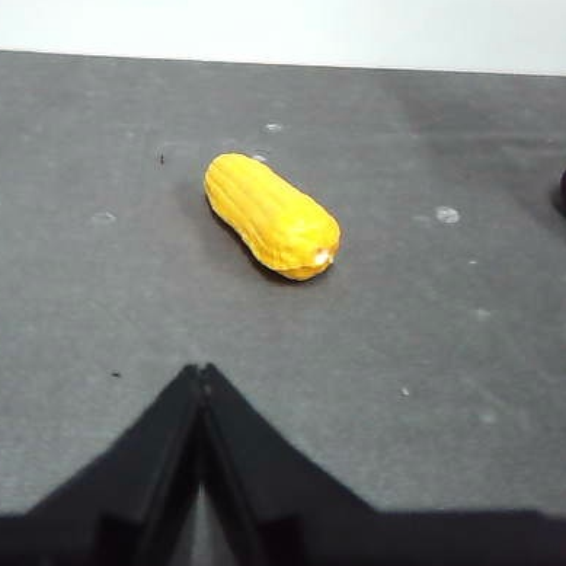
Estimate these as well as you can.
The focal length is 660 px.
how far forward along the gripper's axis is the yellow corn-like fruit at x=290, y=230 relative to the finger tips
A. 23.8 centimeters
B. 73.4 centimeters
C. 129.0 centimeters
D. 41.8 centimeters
A. 23.8 centimeters
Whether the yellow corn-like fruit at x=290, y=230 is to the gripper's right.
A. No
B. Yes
B. Yes
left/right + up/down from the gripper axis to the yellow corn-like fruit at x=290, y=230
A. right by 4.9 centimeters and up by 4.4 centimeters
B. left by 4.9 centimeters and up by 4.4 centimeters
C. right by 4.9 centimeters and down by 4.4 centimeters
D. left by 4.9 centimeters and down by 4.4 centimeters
C. right by 4.9 centimeters and down by 4.4 centimeters
